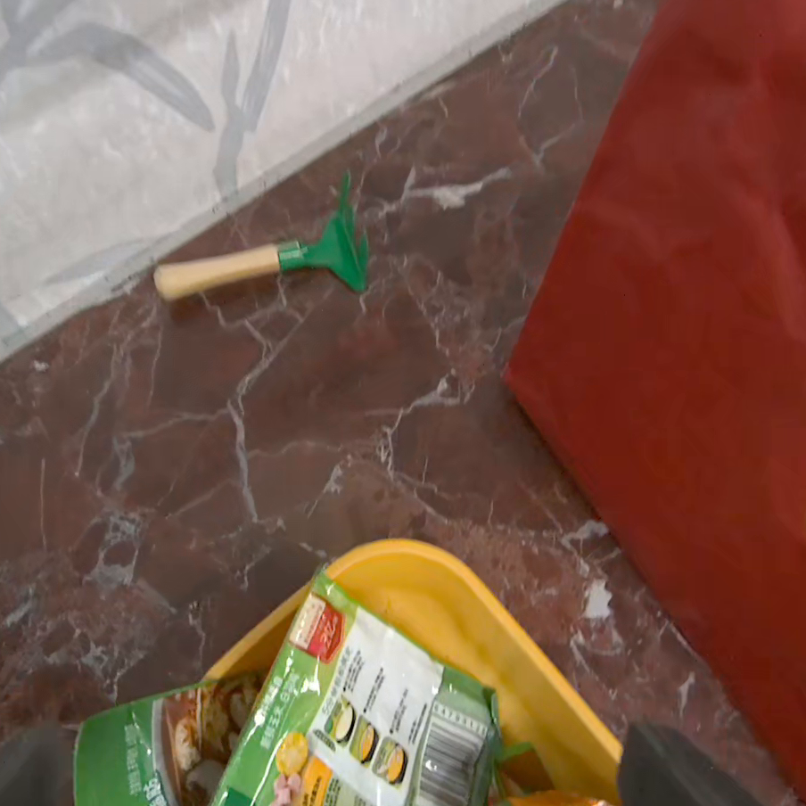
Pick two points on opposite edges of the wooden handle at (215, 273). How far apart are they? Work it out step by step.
Physical size ≈ 8.9 cm
Edge pixels: (154, 285), (279, 261)
Size in pixels = √((279 − 154)² + (285 − 261)²) = 127 px
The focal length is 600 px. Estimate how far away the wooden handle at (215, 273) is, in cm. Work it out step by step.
Distance = focal length × physical size / size in pixels = 600 × 8.9 / 127 = 42.0 cm
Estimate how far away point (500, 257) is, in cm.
43.7
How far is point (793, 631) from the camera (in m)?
0.236
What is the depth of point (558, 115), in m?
0.491
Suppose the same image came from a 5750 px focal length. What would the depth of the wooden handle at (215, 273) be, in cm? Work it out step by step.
Distance = focal length × physical size / size in pixels = 5750 × 8.9 / 127 = 403.0 cm
